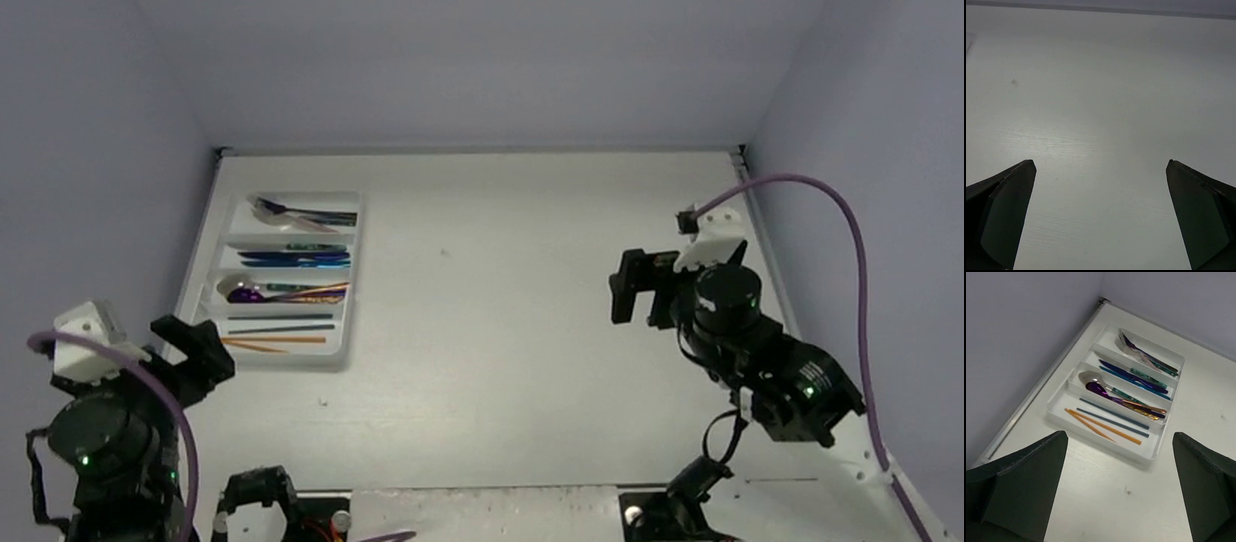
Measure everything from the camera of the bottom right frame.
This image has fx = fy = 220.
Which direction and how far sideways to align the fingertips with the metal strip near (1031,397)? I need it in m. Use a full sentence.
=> The lateral move that lines the hand up with the metal strip near (1031,397) is 0.228 m left.
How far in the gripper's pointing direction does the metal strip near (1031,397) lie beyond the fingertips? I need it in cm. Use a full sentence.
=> In the pointing direction, the distance still to close between the jaws and the metal strip near (1031,397) is 27.4 cm.
